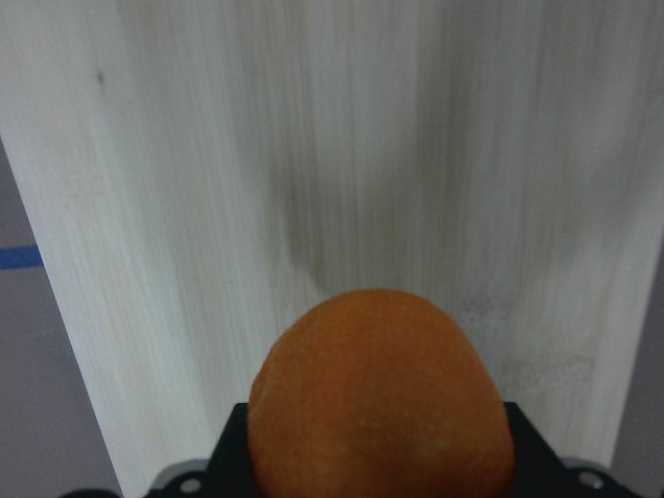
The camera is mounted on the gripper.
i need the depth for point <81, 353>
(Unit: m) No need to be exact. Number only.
0.22
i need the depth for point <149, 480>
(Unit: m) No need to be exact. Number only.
0.25
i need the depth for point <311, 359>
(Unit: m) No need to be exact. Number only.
0.12
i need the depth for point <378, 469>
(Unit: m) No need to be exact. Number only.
0.10
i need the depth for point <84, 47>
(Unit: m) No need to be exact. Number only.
0.18
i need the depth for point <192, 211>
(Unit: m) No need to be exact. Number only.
0.19
